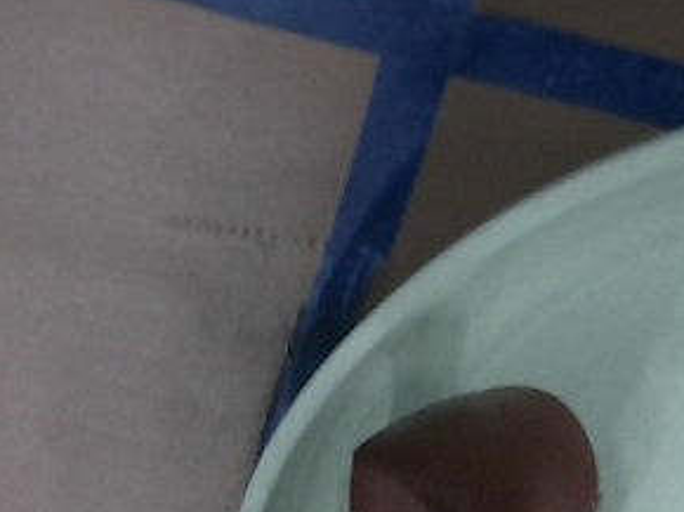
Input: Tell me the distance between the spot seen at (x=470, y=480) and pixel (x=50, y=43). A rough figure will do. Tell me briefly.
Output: Roughly 8 centimetres.
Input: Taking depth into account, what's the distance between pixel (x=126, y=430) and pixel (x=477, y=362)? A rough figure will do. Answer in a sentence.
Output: It's about 6 centimetres.
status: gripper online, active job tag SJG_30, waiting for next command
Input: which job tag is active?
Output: SJG_30
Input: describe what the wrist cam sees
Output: A dim close-up of a pale green dish-like item with a dark reddish-brown rounded object over it, next to a greyish surface marked with crossing strips of blue tape.
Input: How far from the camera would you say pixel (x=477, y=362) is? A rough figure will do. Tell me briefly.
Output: 17 centimetres.
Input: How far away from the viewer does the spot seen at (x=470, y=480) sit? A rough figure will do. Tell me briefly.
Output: Looks like 15 centimetres.
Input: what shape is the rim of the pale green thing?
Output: curved, like part of a circle
